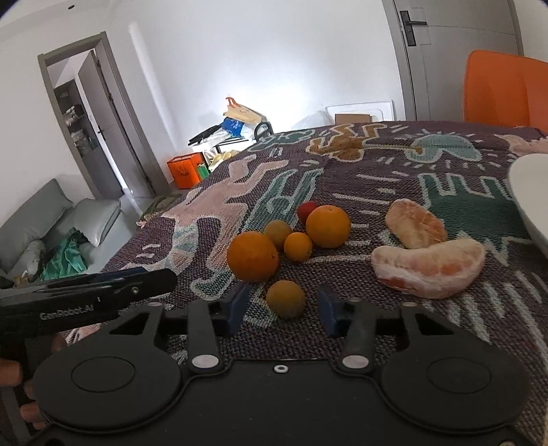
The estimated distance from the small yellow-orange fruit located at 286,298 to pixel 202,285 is 9.4 centimetres.
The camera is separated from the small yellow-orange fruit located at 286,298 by 16.4 centimetres.
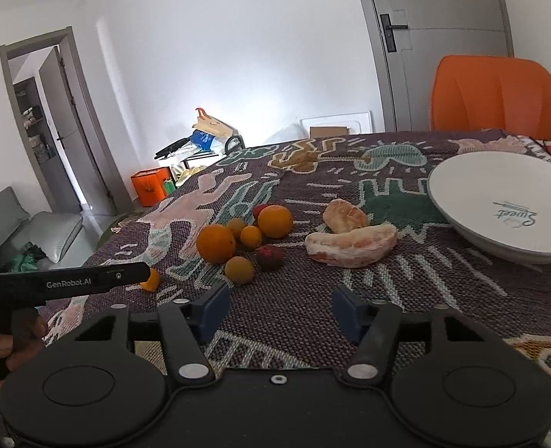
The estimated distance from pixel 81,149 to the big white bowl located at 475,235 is 311.7 centimetres.
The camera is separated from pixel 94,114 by 215.2 centimetres.
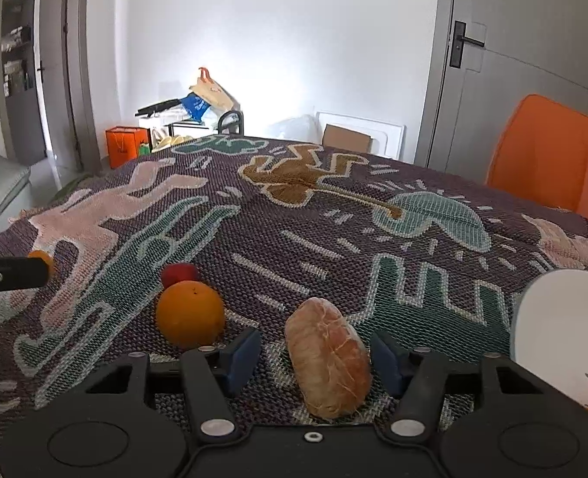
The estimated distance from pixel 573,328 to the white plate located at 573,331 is 0.2 centimetres.
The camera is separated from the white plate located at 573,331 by 14.7 centimetres.
